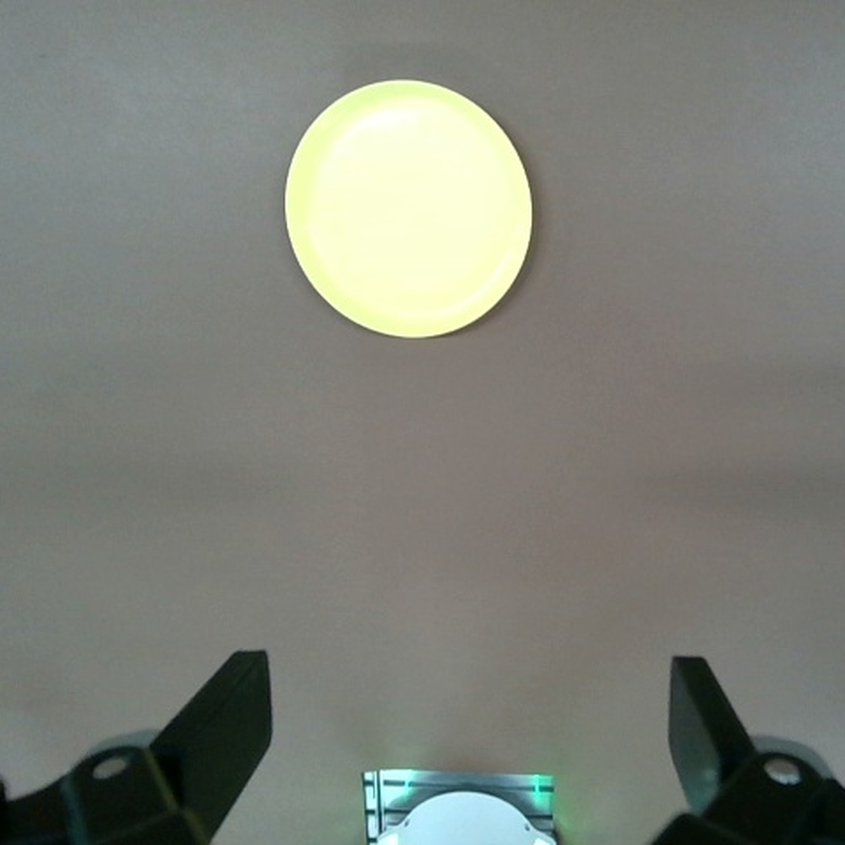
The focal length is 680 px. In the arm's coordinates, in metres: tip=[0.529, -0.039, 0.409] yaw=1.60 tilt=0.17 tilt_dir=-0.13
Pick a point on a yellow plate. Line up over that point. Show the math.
Yellow plate: pixel (409, 210)
Spot straight below the gripper: (516, 357)
Gap right in the picture ≈ -0.082 m
Gap up in the picture ≈ 0.116 m
Picture right, in the arm's axes = (cos(yaw), sin(yaw)) = (cos(1.60), sin(1.60)) = (-0.029, 1.000)
Picture up, in the arm's axes = (-sin(yaw), cos(yaw)) = (-1.000, -0.029)
Move = gap right × picture right + gap up × picture up = -0.082 × (-0.029, 1.000) + 0.116 × (-1.000, -0.029) = (-0.114, -0.085) m
Target = tip + move = (0.529, -0.039) + (-0.114, -0.085) = (0.415, -0.124) m
Distance to move = √((-0.114)² + (-0.085)²) = 0.142 m
Lined up to begin with (within 0.02 m)? 0.142 ≥ 0.02, so no
